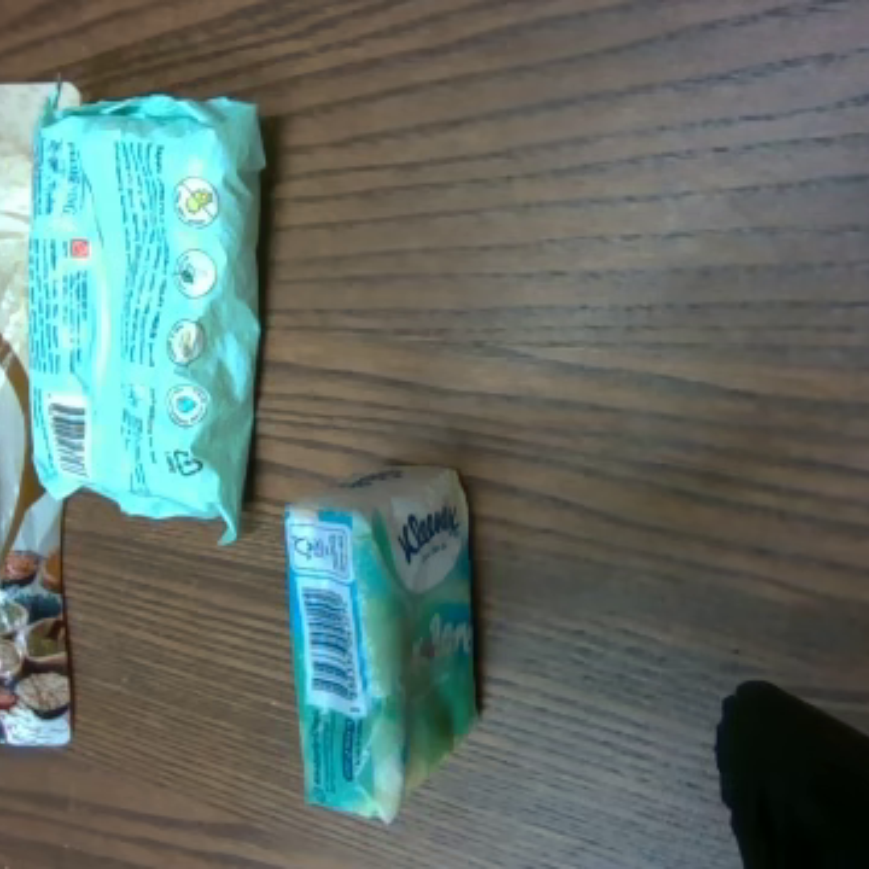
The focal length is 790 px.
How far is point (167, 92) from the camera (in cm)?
23.5
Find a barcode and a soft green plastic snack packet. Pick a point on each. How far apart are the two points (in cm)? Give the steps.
Barcode: pixel (322, 599), depth ≈ 17.7 cm
Soft green plastic snack packet: pixel (146, 327), depth ≈ 21.9 cm
Gap in the image plane ≈ 8.4 cm
Depth gap = 21.9 - 17.7 = 4.2 cm
Distance = √(gap in the image plane² + depth gap²) = √(8.4² + 4.2²) = 9.4 cm
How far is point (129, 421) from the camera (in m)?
0.231
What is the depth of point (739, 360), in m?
0.180
